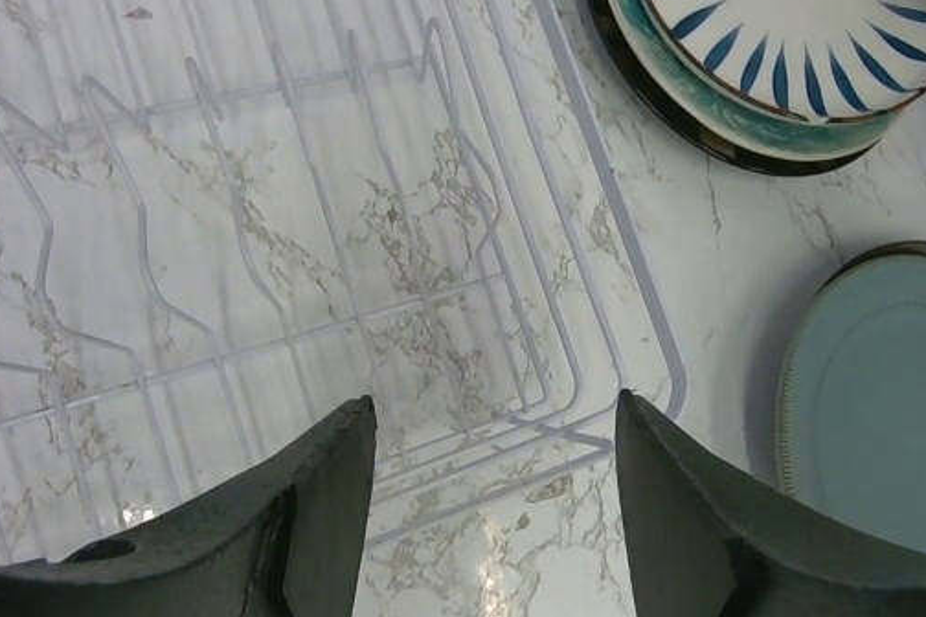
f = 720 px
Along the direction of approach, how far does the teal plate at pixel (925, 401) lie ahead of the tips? 14.5cm.
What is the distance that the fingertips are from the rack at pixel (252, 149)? 23.9cm.
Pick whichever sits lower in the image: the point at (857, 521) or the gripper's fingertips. The point at (857, 521).
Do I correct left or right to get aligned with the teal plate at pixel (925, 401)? Right.
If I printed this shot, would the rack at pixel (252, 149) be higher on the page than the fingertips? Yes.
